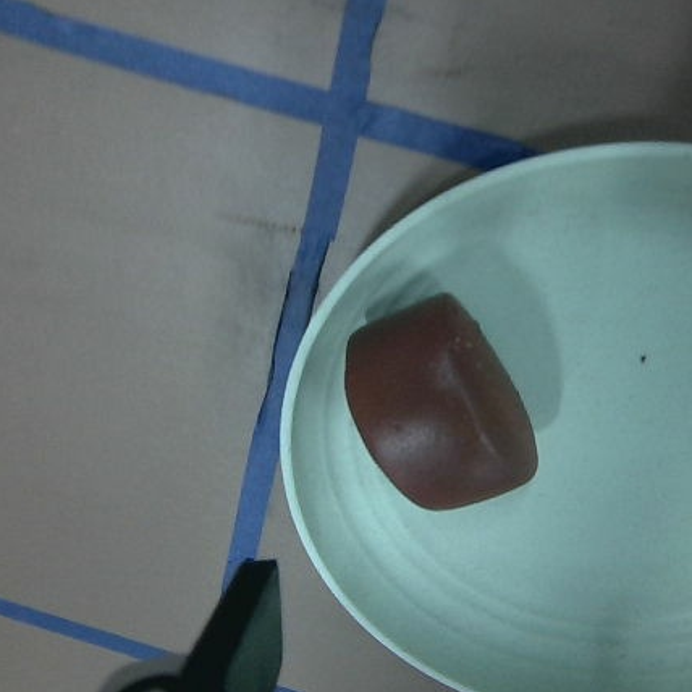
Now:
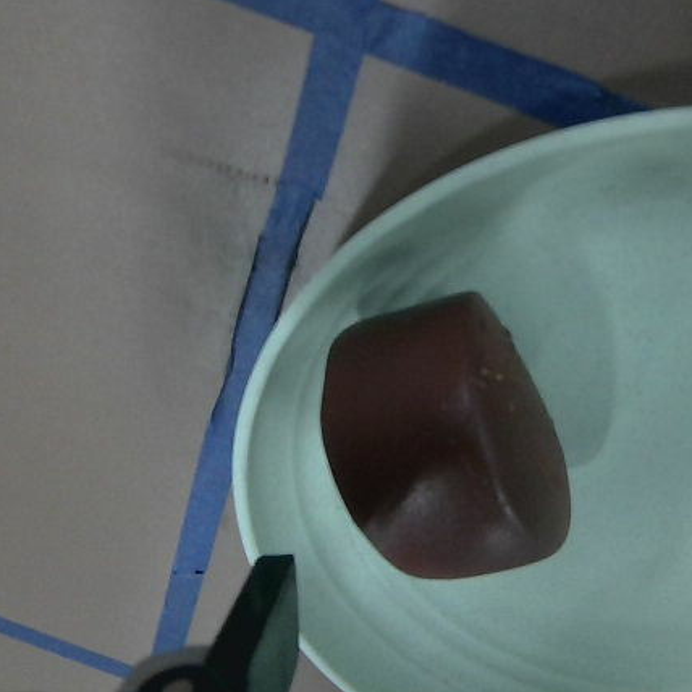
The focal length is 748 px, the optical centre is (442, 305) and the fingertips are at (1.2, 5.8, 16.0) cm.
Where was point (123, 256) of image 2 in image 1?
[189, 297]
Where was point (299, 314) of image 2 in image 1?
[325, 315]
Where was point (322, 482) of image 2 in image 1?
[347, 458]
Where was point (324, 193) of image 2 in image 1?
[335, 235]
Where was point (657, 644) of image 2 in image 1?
[624, 581]
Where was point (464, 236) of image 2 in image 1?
[438, 254]
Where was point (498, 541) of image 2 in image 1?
[483, 473]
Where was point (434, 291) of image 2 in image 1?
[420, 296]
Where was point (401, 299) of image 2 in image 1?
[397, 305]
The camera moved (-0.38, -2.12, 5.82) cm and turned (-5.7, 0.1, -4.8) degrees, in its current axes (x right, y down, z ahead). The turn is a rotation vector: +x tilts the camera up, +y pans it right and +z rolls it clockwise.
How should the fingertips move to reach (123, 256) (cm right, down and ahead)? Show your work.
Match in image 1: (189, 297)
Lens distortion: small
Without the rotation = (189, 297) rotated by (5.7, -0.1, 4.8) degrees = (190, 201)
Parallax in x = 190 - 123 = 67 px
Pixels from centre = 190 - 442 = -252 px
Depth = (focal length * move right - pixels from centre * move ahead) / parallax = (748 * (-0.38) - (-252) * 5.82) / 67 = (-284.24 - (-1466.64)) / 67 = 1182.4 / 67 = 17.6 cm
Right of the camera = (x - centre x) * depth / focal length = (123 - 442) * 17.6 / 748 = -7.5 cm
Down from the camera = (y - centre y) * depth / focal length = (256 - 305) * 17.6 / 748 = -1.2 cm
Offset = (right, down, depth) - fingertips = (-7.5, -1.2, 17.6) - (1.2, 5.8, 16.0) = (-8.7, -7.0, 1.6) cm
Between the fingers? no
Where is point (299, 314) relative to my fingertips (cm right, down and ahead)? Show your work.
Match in image 1: (325, 315)
Lens distortion: small
Without the rotation = (325, 315) rotated by (5.7, -0.1, 4.8) degrees = (326, 231)
Parallax in y = 231 - 314 = -83 px
Pixels from centre = 231 - 305 = -74 px
Depth = (focal length * move down - pixels from centre * move ahead) / parallax = (748 * (-2.12) - (-74) * 5.82) / (-83) = (-1585.76 - (-430.68)) / (-83) = -1155.08 / (-83) = 13.9 cm
Right of the camera = (x - centre x) * depth / focal length = (299 - 442) * 13.9 / 748 = -2.7 cm
Down from the camera = (y - centre y) * depth / focal length = (314 - 305) * 13.9 / 748 = 0.2 cm
Offset = (right, down, depth) - fingertips = (-2.7, 0.2, 13.9) - (1.2, 5.8, 16.0) = (-3.9, -5.6, -2.1) cm
Between the fingers? no
